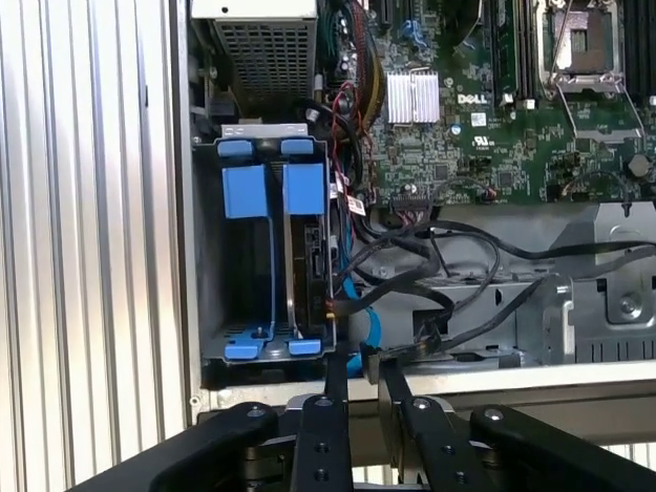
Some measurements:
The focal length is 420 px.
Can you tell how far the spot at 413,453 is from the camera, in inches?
3.7 inches.
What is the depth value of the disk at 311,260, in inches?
About 8.7 inches from the camera.
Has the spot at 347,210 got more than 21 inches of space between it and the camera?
no
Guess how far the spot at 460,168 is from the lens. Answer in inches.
It's 14.2 inches away.
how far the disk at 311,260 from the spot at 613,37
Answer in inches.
My estimate is 14.3 inches.
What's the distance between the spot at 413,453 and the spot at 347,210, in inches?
roughly 8.2 inches
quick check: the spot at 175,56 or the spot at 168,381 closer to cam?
The spot at 175,56 is closer.
